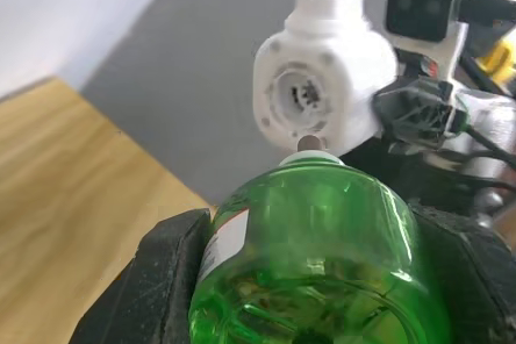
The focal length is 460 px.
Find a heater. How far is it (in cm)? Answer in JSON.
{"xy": [324, 81], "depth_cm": 18.8}
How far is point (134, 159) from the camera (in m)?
0.61
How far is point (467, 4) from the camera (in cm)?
23.9
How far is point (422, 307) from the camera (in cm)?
7.2
